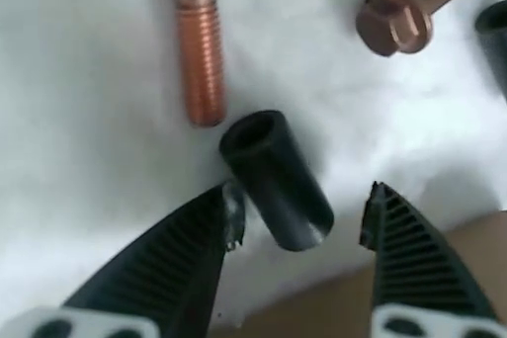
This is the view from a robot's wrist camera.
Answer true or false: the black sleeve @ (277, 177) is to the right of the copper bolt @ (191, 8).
true
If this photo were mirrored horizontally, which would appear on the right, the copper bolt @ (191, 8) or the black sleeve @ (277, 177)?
the copper bolt
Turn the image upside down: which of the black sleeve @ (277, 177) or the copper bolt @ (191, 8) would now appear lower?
the copper bolt
